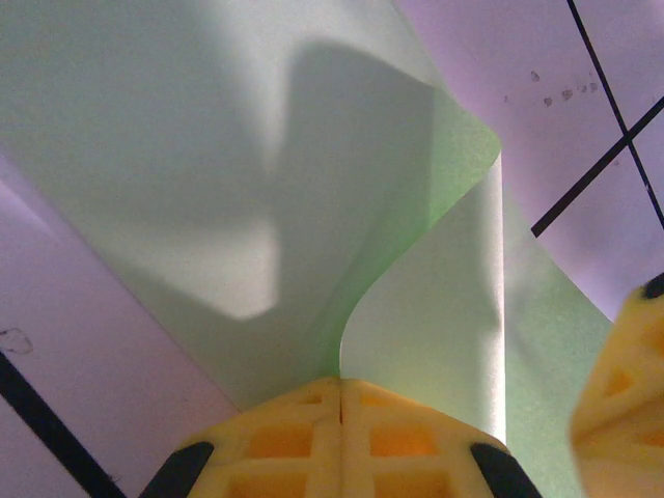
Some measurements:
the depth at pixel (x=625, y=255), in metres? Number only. 0.154
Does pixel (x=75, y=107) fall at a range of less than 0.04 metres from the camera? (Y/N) N.
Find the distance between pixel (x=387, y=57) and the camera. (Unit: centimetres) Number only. 11.0
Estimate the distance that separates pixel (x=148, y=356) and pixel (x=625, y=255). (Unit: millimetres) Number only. 166
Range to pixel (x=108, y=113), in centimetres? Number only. 7.8
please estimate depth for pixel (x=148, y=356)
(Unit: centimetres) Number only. 7.9
